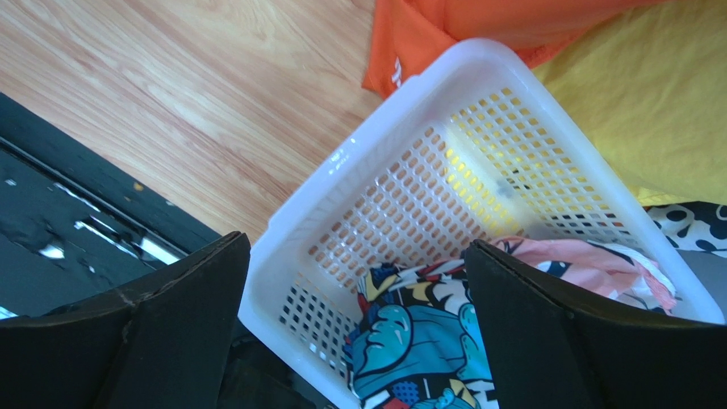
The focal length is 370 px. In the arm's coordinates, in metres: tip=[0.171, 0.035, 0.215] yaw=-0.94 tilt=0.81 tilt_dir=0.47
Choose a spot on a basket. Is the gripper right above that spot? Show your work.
Basket: at (401, 106)
Spot straight below the gripper: (328, 208)
Gap right in the image: about 0.044 m
Gap up in the image: about 0.073 m
Image right, in the arm's axes = (cos(yaw), sin(yaw)) = (cos(-0.94), sin(-0.94)) = (0.590, -0.808)
Image up, in the arm's axes = (-sin(yaw), cos(yaw)) = (0.808, 0.590)
Move = gap right * image right + gap up * image up = 0.044 * (0.590, -0.808) + 0.073 * (0.808, 0.590) = (0.085, 0.008) m
Goal = tip + move = (0.171, 0.035) + (0.085, 0.008) = (0.256, 0.043) m
Distance to move = sqrt(0.085^2 + 0.008^2) = 0.085 m
Lined up (within 0.02 m)? 0.085 >= 0.02, so no
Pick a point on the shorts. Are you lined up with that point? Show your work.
Shorts: at (418, 341)
Spot straight below the gripper: (328, 208)
Gap right in the image: about 0.053 m
Gap up in the image: about -0.081 m
Image right, in the arm's axes = (cos(yaw), sin(yaw)) = (cos(-0.94), sin(-0.94)) = (0.590, -0.808)
Image up, in the arm's axes = (-sin(yaw), cos(yaw)) = (0.808, 0.590)
Move = gap right * image right + gap up * image up = 0.053 * (0.590, -0.808) + (-0.081) * (0.808, 0.590) = (-0.034, -0.091) m
Goal = tip + move = (0.171, 0.035) + (-0.034, -0.091) = (0.137, -0.056) m
Distance to move = sqrt((-0.034)^2 + (-0.091)^2) = 0.097 m
Lined up (within 0.02 m)? 0.097 >= 0.02, so no
